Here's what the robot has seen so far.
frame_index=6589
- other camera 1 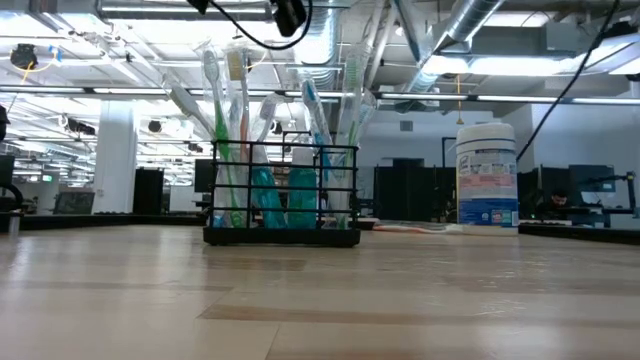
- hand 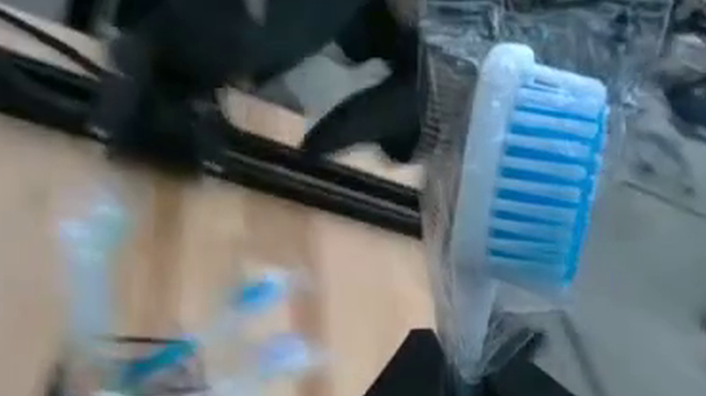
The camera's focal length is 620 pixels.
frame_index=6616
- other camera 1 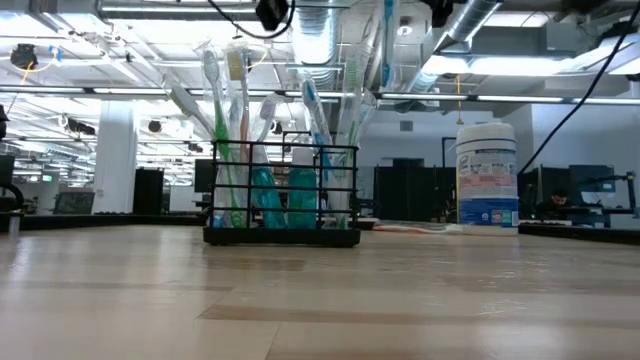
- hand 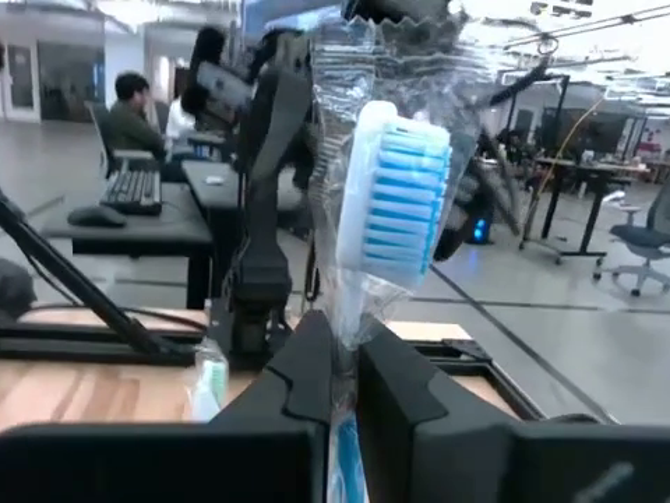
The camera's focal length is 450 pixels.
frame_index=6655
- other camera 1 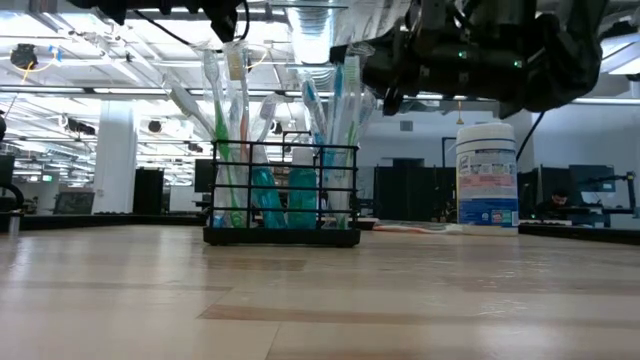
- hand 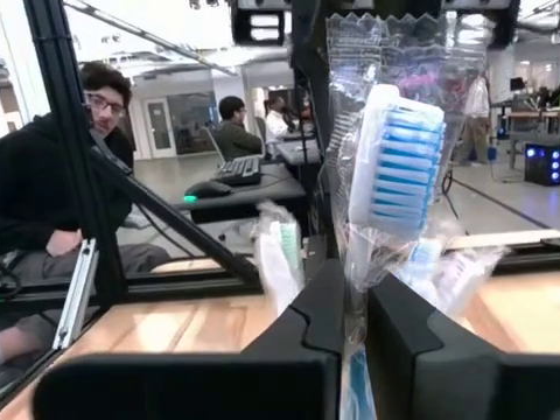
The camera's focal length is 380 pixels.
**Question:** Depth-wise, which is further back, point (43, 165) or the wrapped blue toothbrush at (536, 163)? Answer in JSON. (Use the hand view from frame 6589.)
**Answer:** {"answer": "point (43, 165)"}

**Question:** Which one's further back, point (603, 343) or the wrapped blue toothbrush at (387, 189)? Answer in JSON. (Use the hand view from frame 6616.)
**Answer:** {"answer": "point (603, 343)"}

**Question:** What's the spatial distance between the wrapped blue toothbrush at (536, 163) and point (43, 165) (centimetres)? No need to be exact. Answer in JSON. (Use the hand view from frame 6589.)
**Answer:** {"answer_cm": 56}

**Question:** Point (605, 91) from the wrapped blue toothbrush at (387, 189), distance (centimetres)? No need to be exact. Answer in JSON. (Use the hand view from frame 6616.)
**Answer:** {"answer_cm": 562}

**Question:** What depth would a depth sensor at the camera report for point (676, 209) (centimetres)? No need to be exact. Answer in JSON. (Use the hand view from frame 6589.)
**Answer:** {"answer_cm": 403}

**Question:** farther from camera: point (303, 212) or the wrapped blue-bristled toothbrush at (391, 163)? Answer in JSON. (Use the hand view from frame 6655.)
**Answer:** {"answer": "point (303, 212)"}

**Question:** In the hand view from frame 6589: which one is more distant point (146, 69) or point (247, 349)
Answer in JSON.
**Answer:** {"answer": "point (146, 69)"}

